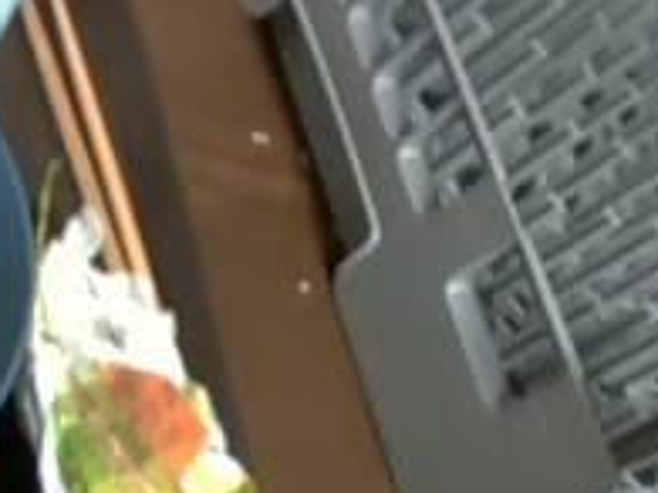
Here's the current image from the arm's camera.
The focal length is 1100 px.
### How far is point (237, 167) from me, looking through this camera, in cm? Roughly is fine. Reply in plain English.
Point (237, 167) sits about 52 cm away.

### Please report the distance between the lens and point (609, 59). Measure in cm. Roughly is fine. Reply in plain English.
Looks like 76 cm.

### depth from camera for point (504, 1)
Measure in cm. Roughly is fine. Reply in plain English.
Roughly 74 cm.

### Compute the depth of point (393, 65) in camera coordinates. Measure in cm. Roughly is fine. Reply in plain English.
That's 52 cm.

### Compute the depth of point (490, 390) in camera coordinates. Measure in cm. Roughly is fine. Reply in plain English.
46 cm, roughly.

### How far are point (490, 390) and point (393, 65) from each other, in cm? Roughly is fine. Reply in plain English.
About 16 cm, straight-line.

